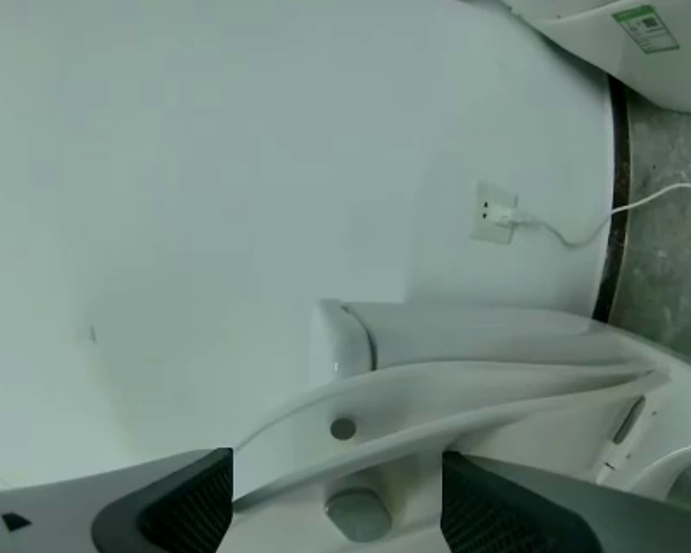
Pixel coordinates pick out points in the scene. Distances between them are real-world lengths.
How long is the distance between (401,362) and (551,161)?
0.503 m

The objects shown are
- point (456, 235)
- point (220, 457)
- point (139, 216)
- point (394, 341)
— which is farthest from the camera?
point (456, 235)

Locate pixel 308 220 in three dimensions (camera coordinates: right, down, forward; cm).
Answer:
(-4.7, -7.3, 33.9)

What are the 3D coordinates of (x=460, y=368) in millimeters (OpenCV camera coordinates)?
(66, 50, 135)

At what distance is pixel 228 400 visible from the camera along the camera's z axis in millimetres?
336

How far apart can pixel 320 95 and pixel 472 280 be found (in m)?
0.342

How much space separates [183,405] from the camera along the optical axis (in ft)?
1.062

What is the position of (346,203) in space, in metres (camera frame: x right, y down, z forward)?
(0.001, -0.097, 0.346)

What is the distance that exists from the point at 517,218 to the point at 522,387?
1.178 ft

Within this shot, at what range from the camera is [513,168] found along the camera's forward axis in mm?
388

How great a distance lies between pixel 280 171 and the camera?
0.325 metres

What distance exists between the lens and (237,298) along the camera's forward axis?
12.98 inches

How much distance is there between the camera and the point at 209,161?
30.4 centimetres

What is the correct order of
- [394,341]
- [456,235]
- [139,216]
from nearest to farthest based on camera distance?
[394,341] → [139,216] → [456,235]

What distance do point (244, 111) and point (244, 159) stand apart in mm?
65

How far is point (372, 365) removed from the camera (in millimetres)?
145

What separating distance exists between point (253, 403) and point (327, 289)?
0.204 meters

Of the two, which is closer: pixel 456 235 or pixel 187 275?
pixel 187 275

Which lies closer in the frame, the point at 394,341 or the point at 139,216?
the point at 394,341

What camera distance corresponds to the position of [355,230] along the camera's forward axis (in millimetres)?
352

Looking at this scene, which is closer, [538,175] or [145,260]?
[145,260]

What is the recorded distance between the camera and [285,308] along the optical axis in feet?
1.125

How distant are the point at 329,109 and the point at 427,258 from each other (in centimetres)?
24.2
